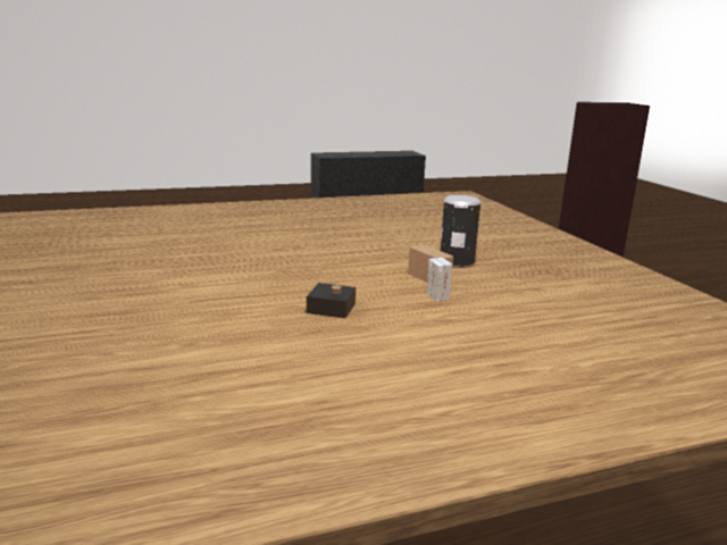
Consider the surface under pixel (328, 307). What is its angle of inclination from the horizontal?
90 deg
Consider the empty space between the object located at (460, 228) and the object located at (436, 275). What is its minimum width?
13 centimetres
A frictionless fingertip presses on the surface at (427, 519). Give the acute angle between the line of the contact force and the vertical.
90 deg
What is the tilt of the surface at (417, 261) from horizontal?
90 deg
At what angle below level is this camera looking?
20 deg
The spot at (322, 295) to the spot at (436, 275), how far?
19 centimetres
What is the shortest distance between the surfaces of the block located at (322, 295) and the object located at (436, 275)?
12 centimetres
